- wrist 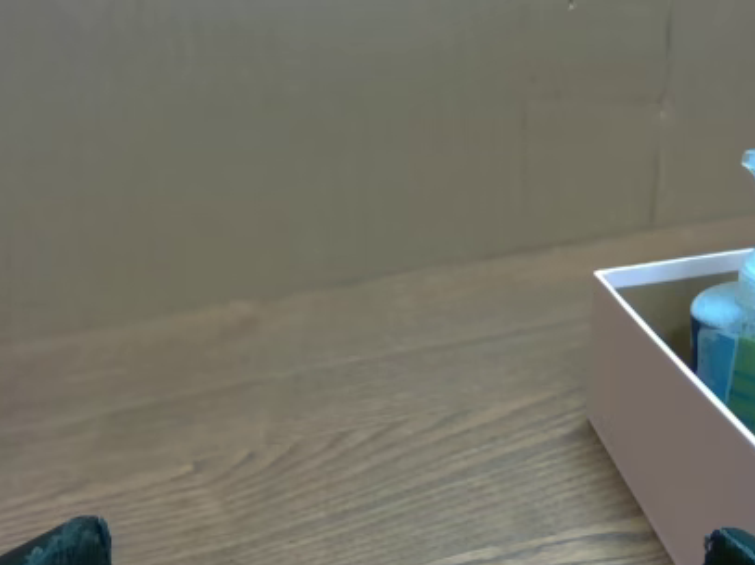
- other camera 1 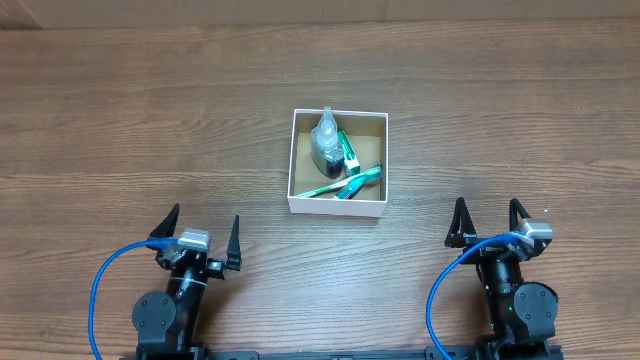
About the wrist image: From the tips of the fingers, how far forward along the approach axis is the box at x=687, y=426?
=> 13.8 centimetres
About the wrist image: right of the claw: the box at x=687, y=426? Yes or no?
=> Yes
